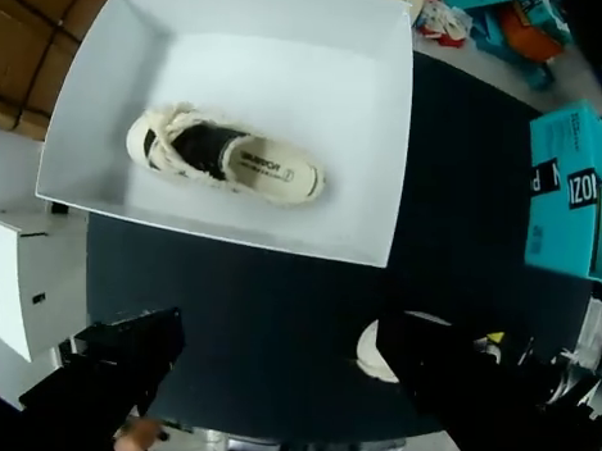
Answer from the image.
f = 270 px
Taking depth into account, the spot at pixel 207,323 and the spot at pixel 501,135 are 22.6 in apart.
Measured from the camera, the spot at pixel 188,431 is 43.0 in away.
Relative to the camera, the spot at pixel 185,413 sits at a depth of 13.8 in.
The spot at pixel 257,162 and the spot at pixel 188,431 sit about 61.4 in from each other.
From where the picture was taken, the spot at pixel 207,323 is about 13.7 in away.
